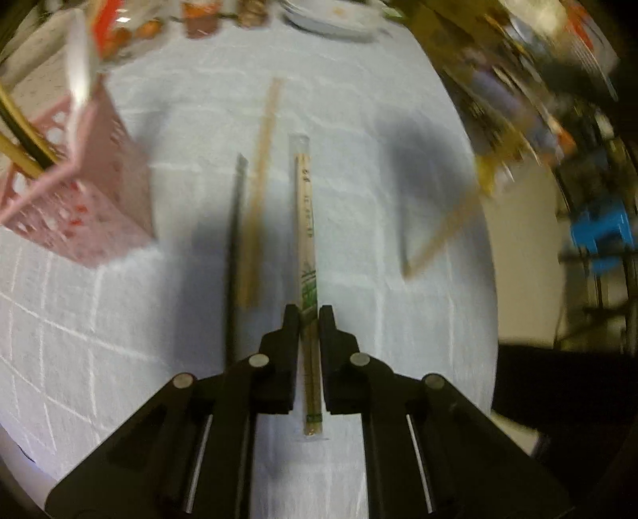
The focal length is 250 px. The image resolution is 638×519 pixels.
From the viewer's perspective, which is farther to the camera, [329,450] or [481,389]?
[481,389]

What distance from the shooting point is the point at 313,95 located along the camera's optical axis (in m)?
0.242

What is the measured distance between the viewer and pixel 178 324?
15.8 cm

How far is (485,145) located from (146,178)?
1.934 ft

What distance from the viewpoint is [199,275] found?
171 mm

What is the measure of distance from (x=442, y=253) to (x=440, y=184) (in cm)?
8.4

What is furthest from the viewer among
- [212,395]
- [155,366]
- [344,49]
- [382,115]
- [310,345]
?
[344,49]

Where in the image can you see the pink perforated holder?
(79, 192)

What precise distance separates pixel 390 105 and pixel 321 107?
9.9 cm

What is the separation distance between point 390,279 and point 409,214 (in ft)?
0.226

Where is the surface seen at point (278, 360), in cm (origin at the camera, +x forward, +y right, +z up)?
(7.9, -1.0, -3.8)

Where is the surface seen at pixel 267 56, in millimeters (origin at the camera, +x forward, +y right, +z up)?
(252, -55, 265)

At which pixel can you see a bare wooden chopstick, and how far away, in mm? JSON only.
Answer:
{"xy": [258, 188], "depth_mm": 197}

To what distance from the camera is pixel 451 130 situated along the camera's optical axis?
0.924 feet

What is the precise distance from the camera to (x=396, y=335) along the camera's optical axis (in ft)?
0.612

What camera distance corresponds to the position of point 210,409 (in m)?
0.061

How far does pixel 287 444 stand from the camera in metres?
0.146

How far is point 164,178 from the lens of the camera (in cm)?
18.4

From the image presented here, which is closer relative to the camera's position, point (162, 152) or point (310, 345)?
point (310, 345)

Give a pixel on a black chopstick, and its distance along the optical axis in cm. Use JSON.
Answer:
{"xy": [235, 240], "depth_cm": 18.2}

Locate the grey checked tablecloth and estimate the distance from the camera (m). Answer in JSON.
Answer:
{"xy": [359, 160], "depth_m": 0.227}
